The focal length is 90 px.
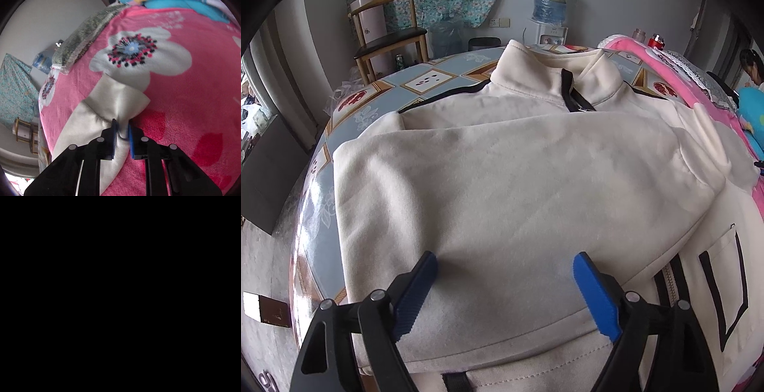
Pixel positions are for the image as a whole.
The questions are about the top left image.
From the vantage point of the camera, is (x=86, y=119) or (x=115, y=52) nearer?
(x=86, y=119)

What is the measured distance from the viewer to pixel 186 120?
81 mm

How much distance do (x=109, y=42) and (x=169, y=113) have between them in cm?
20.4

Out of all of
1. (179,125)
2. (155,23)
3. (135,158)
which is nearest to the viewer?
(135,158)

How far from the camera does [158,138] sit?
0.293 ft

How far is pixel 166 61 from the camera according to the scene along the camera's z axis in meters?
0.12

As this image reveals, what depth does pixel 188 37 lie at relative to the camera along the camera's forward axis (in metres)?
0.11

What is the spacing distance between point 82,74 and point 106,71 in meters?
0.06

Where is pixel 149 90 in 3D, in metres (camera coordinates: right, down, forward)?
(0.034, -0.010, 0.113)

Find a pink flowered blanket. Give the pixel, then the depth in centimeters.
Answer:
(180,90), 9.5 centimeters

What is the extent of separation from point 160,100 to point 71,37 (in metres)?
0.35

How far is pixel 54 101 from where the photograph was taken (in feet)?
0.69

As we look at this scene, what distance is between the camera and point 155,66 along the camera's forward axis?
119 millimetres

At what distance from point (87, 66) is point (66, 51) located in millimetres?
131

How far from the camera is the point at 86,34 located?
23.2cm

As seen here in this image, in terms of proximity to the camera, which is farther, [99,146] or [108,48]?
[108,48]

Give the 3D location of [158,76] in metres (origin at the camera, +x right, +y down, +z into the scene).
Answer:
(0.047, -0.030, 0.113)

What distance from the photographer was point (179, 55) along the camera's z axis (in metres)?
0.11
